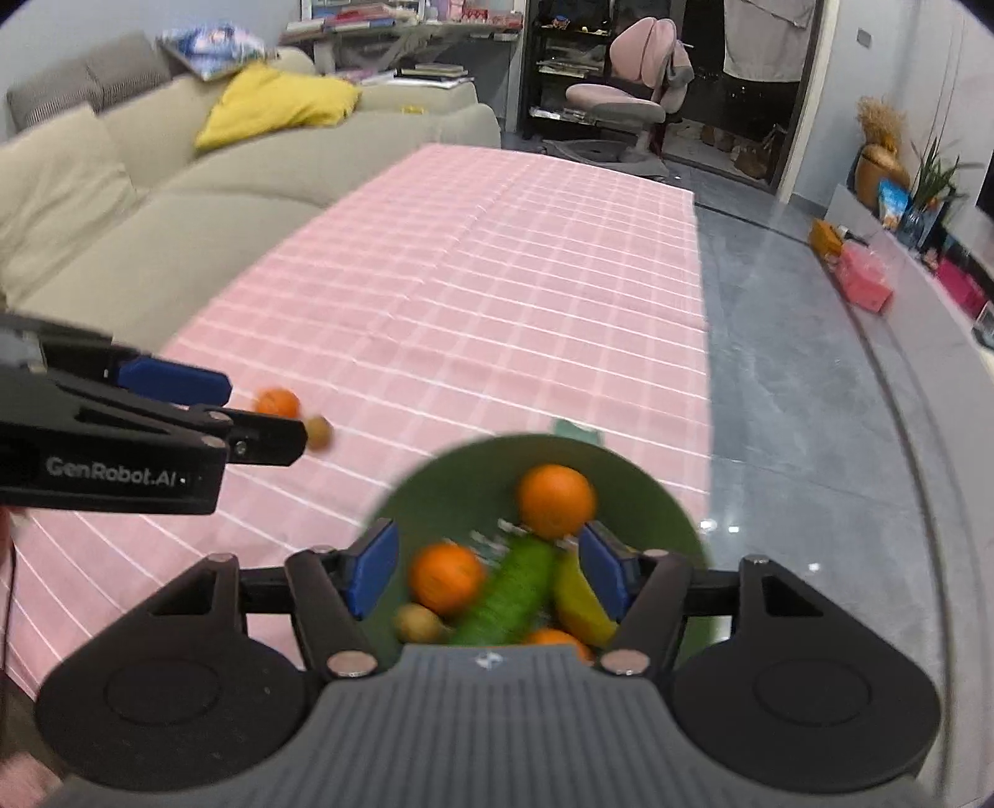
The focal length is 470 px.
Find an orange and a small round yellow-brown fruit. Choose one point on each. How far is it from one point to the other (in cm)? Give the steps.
Orange: pixel (557, 498), depth: about 27.2 cm
Small round yellow-brown fruit: pixel (415, 624), depth: about 23.6 cm
Gap across the image: about 10.4 cm
Depth gap = 27.2 - 23.6 = 3.6 cm
Straight-line distance = sqrt(gap across the image^2 + depth gap^2) = sqrt(10.4^2 + 3.6^2) = 11.0 cm
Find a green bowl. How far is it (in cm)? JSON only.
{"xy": [460, 492], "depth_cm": 29.1}
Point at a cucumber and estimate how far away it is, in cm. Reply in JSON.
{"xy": [515, 593], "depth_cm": 24.6}
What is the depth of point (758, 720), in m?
0.039
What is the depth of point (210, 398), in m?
0.181
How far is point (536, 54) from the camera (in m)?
2.044
